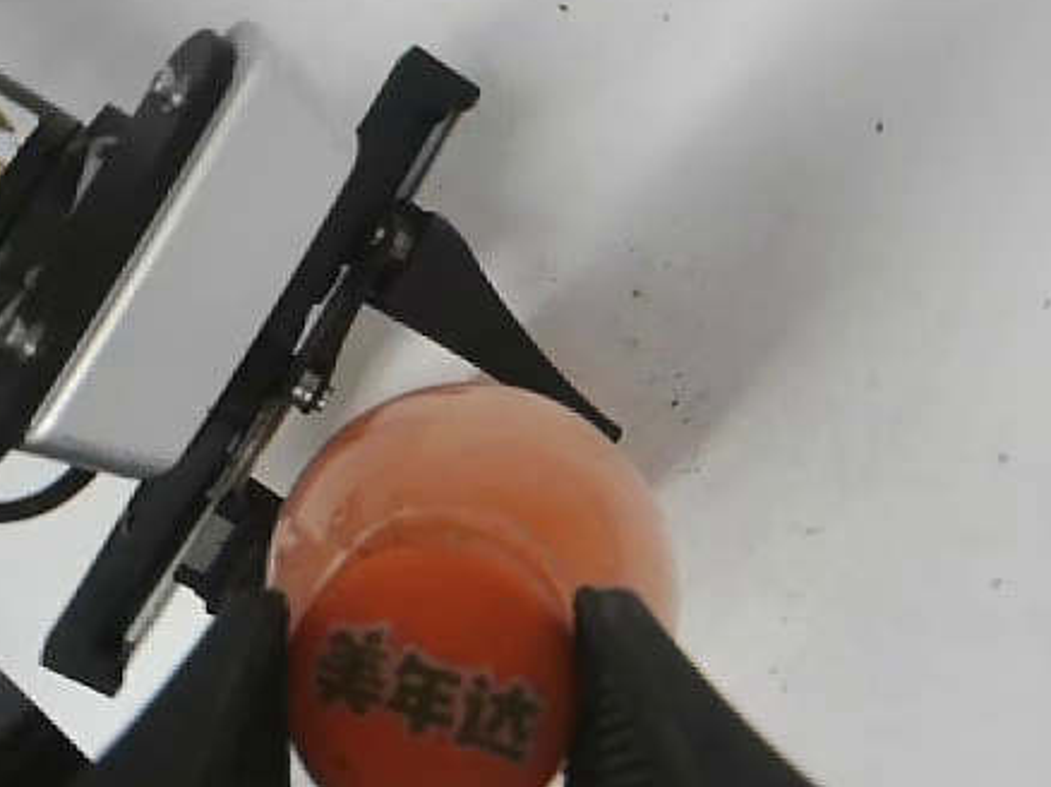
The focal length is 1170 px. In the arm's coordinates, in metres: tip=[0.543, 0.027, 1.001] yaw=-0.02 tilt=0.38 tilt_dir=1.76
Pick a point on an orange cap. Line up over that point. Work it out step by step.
Orange cap: pixel (428, 711)
Going straight down, the gripper lands at: (435, 685)
Gap right in the image ≈ -0.001 m
Gap up in the image ≈ 0.000 m
Image right, in the arm's axes = (cos(yaw), sin(yaw)) = (cos(-0.02), sin(-0.02)) = (1.000, -0.020)
Image up, in the arm's axes = (-sin(yaw), cos(yaw)) = (0.020, 1.000)
Move = gap right * image right + gap up * image up = -0.001 * (1.000, -0.020) + 0.000 * (0.020, 1.000) = (-0.001, 0.000) m
Target = tip + move = (0.543, 0.027) + (-0.001, 0.000) = (0.542, 0.027) m
Length of the move = sqrt((-0.001)^2 + 0.000^2) = 0.001 m
Lined up to begin with (within 0.02 m)? 0.001 < 0.02, so yes
